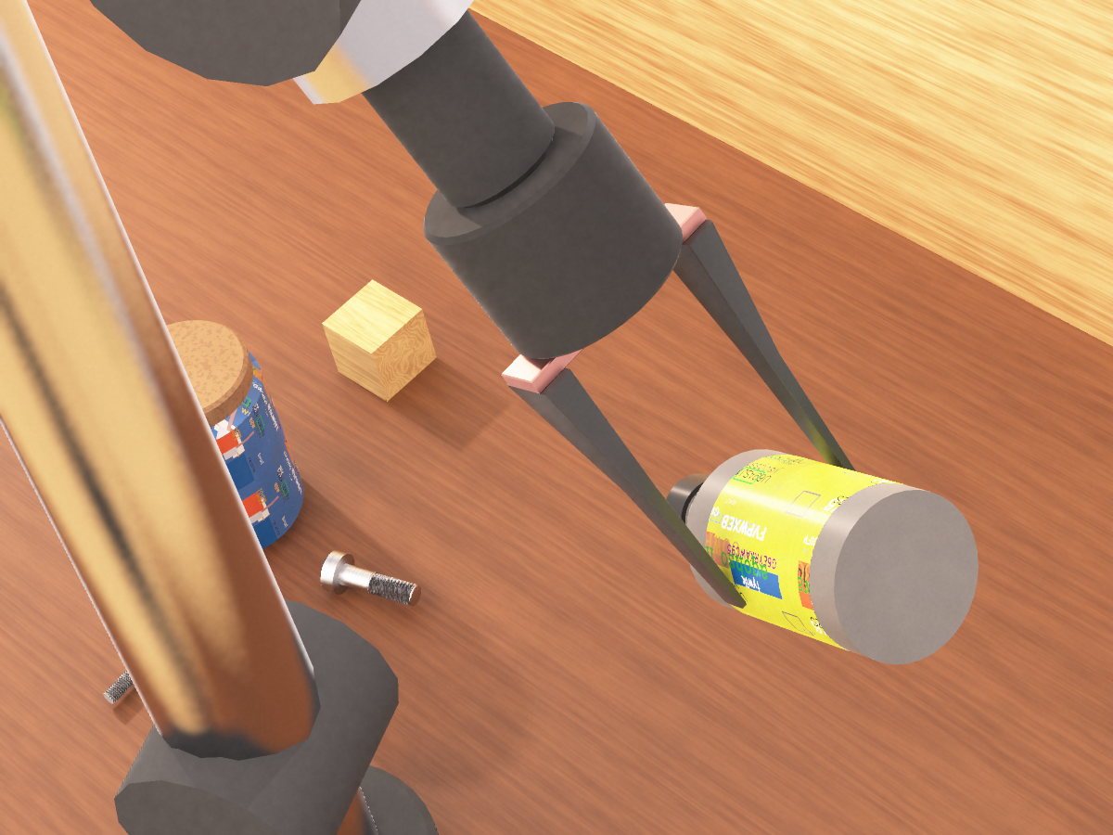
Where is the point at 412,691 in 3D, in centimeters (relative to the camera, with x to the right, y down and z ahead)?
(-7.5, 14.3, 149.0)

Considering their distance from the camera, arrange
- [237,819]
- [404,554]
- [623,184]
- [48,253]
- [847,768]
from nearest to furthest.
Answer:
[623,184] < [48,253] < [237,819] < [847,768] < [404,554]

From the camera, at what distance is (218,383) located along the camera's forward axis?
58.79 inches

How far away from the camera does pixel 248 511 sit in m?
1.540

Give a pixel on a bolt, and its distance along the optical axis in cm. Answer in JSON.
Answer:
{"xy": [364, 580], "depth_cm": 152.4}

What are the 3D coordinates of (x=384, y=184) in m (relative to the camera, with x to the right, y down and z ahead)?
(-0.105, -0.142, 1.748)

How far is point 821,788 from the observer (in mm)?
1408

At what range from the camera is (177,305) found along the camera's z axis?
1.710 metres

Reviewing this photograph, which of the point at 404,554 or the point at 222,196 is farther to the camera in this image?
the point at 222,196

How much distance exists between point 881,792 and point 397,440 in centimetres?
36.6

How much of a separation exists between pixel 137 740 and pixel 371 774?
153 millimetres

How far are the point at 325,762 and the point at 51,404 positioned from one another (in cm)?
26.5

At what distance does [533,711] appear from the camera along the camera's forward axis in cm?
146.9

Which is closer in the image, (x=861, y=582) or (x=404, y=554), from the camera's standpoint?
(x=861, y=582)

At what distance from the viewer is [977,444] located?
1534 mm

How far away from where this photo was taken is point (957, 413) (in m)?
1.551

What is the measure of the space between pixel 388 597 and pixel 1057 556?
352 millimetres

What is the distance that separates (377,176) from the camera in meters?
1.754
